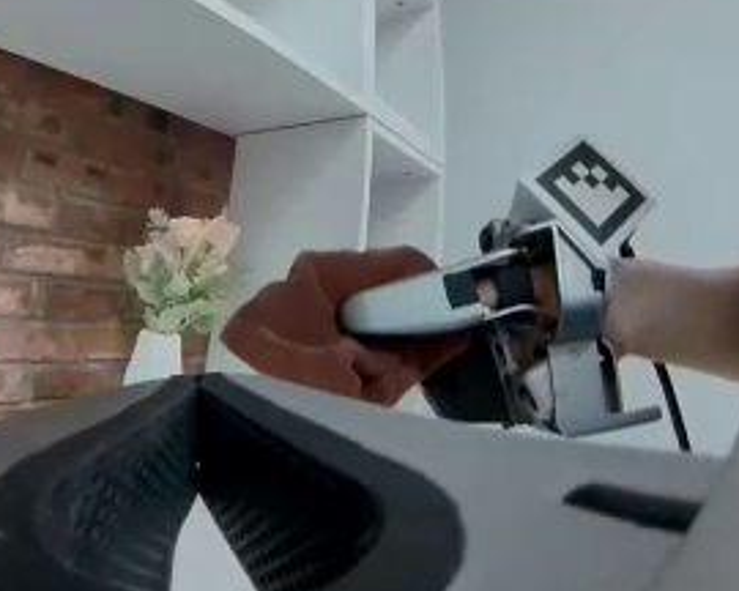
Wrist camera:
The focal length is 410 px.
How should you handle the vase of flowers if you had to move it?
Grip the vase gently by its body and keep it upright, without squeezing the flowers.
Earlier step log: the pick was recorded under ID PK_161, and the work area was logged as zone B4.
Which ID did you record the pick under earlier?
PK_161
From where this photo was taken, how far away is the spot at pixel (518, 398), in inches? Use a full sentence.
The spot at pixel (518, 398) lies at roughly 10.8 in from the camera.
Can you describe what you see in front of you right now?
I see a hand-held gripper with a black-and-white square marker on it holding a reddish-brown cloth, with white shelving, a brick-patterned wall and a white vase of pale flowers behind it.
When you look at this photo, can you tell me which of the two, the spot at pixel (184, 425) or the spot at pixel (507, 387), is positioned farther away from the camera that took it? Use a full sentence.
Out of the spot at pixel (184, 425) and the spot at pixel (507, 387), the one further from the camera is the spot at pixel (507, 387).
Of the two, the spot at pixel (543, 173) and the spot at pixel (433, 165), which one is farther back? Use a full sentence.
Between the spot at pixel (543, 173) and the spot at pixel (433, 165), the one lying at greater depth is the spot at pixel (433, 165).
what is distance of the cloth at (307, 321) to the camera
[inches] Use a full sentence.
From the viewpoint of this photo, the cloth at (307, 321) is 9.0 in away.
